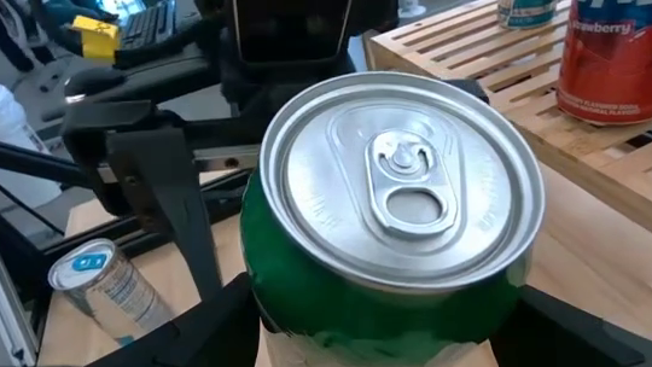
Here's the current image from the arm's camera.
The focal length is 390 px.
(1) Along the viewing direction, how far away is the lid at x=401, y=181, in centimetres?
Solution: Measured from the camera, the lid at x=401, y=181 is 7.6 centimetres away.
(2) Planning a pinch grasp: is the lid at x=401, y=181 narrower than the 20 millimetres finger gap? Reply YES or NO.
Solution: NO
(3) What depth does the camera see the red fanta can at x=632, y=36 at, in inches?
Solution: Along the camera's viewing axis, the red fanta can at x=632, y=36 is 8.1 inches out.
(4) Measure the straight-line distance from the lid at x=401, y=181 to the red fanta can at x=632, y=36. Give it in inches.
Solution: A string stretched from the lid at x=401, y=181 to the red fanta can at x=632, y=36 would measure 8.4 inches.
